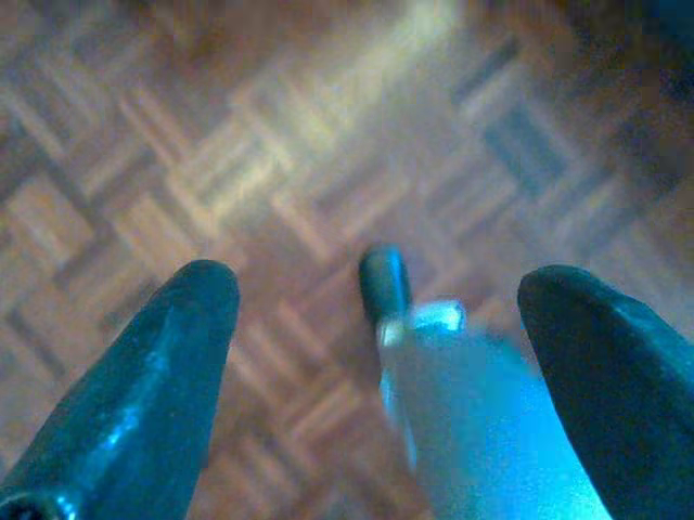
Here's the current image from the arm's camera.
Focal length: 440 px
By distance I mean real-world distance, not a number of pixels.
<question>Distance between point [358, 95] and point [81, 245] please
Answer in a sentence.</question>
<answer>It's about 18.6 inches.</answer>
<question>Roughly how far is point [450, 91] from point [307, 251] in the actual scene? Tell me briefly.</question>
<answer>About 12.4 inches.</answer>
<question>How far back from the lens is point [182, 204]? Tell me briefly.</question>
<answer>About 25.9 inches.</answer>
